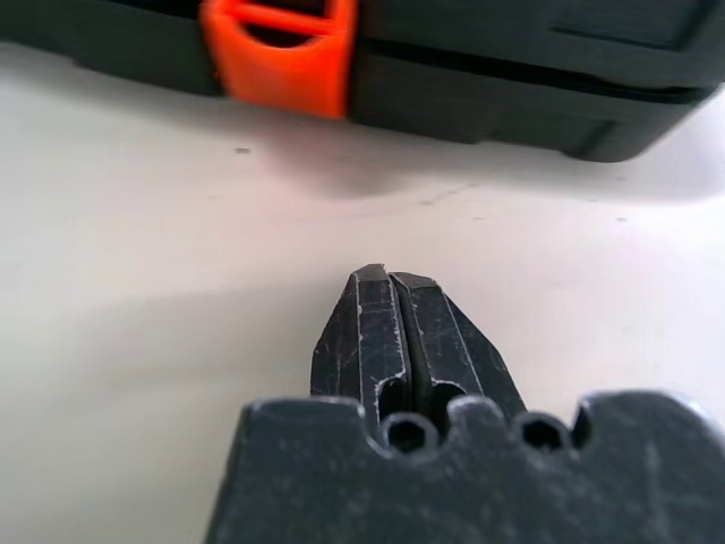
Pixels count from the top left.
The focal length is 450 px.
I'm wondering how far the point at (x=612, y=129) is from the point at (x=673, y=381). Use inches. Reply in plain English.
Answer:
I'd say 3 inches.
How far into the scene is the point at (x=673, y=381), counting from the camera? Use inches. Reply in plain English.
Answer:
I'd say 4 inches.
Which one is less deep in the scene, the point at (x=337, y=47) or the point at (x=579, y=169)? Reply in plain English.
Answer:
The point at (x=337, y=47) is in front.
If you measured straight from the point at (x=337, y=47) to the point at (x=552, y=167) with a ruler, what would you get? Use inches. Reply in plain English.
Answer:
The distance is about 3 inches.
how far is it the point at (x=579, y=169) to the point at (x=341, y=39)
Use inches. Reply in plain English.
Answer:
Approximately 3 inches.
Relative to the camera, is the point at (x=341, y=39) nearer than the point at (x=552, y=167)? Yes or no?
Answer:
Yes
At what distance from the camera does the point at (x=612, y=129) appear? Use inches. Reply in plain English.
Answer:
It's 5 inches away.
